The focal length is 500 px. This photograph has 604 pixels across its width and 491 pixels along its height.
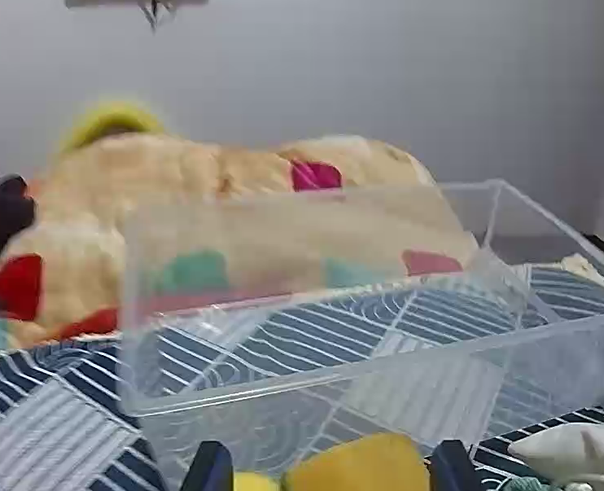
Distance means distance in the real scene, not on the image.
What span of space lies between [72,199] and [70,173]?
0.248ft

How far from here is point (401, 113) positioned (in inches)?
65.04

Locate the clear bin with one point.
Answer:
(577, 355)

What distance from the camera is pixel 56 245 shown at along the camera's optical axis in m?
0.573

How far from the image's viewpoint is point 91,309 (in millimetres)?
537

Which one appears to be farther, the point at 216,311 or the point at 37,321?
the point at 37,321

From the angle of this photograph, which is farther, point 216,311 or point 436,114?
point 436,114

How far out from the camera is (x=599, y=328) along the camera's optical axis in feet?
0.649

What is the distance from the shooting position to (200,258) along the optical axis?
0.303 m

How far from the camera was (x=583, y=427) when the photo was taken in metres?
0.161

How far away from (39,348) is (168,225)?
11.9cm

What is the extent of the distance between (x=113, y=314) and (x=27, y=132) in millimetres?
1185

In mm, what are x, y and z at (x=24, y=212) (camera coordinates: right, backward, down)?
(-378, -611, -58)

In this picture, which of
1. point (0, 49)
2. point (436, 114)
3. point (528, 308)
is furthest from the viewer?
point (436, 114)

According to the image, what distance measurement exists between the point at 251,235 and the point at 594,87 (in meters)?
2.092

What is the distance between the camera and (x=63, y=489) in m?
0.194

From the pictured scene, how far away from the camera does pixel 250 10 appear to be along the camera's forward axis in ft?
4.492

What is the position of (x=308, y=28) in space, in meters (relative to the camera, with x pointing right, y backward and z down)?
(0.010, -1.438, -0.671)
